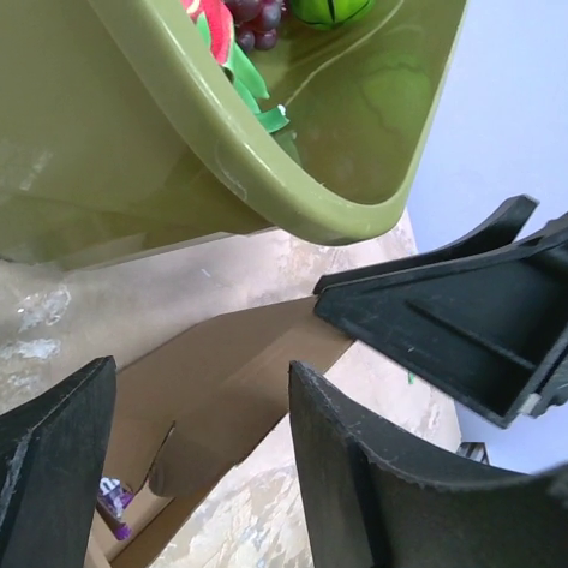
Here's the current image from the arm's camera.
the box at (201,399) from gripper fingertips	0.9 inches.
